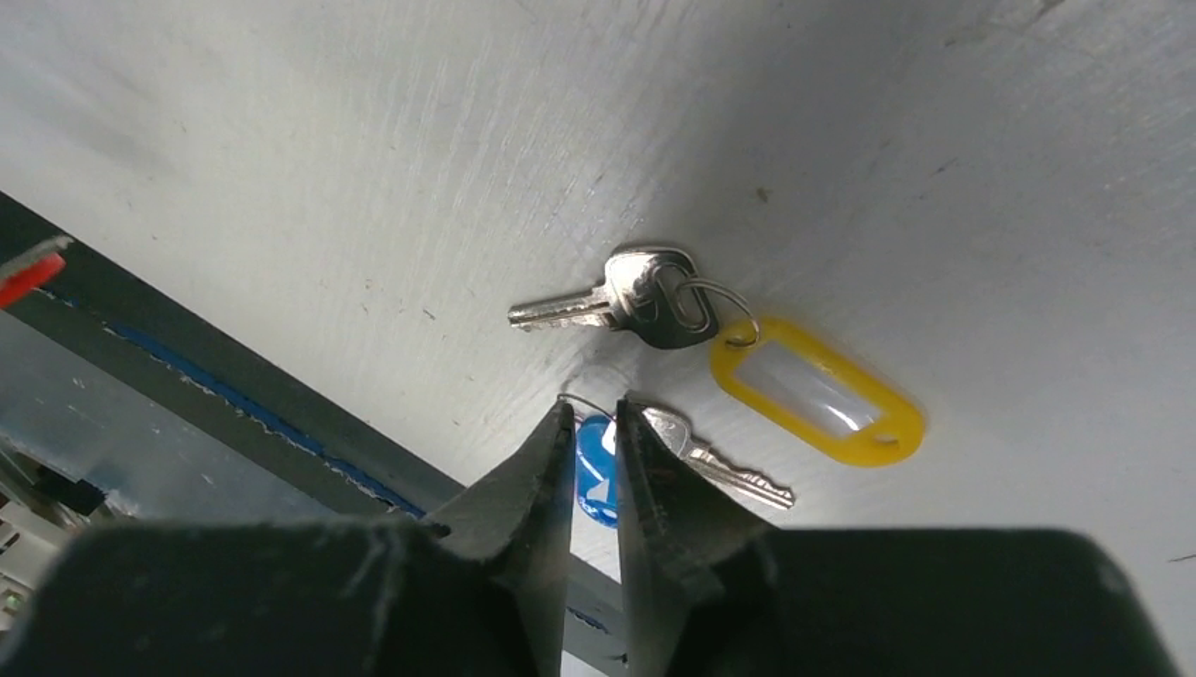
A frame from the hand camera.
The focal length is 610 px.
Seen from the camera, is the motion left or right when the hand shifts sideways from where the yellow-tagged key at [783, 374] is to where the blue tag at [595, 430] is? left
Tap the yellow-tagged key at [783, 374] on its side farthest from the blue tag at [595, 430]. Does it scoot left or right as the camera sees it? left
